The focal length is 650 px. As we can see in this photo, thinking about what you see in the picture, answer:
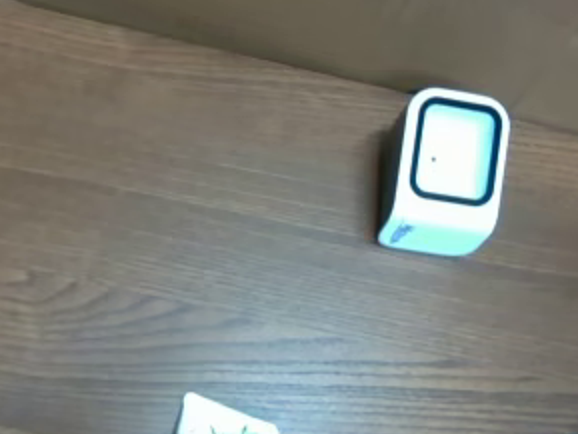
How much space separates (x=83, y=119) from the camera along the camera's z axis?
0.579m

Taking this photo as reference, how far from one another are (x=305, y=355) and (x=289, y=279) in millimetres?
67

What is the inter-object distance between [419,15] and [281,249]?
235 millimetres

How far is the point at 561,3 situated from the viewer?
0.542 m

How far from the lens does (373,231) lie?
59.6cm

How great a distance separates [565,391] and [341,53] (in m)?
0.368

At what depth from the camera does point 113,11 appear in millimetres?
621

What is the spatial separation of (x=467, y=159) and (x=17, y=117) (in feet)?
1.286

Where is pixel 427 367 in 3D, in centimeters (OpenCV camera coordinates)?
(11.7, 12.8, 55.8)

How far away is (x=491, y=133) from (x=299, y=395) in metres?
0.269

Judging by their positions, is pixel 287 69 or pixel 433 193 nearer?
pixel 433 193

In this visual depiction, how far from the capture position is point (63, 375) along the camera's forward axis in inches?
19.44

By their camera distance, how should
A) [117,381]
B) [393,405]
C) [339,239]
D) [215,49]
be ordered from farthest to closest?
[215,49], [339,239], [393,405], [117,381]

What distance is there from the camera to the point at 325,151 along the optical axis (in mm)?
617

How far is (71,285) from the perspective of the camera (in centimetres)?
52.1

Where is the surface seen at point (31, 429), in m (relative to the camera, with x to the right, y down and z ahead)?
(-0.197, 0.162, 0.474)

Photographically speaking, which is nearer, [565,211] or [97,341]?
[97,341]

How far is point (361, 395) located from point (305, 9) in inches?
13.40

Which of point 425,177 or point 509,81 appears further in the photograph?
point 509,81

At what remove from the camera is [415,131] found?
548 mm

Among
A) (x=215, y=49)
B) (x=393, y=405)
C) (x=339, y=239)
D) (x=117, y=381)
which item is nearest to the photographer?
(x=117, y=381)

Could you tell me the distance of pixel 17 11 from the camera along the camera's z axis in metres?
0.607

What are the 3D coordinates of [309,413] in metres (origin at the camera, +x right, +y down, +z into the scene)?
(0.016, 0.159, 0.523)
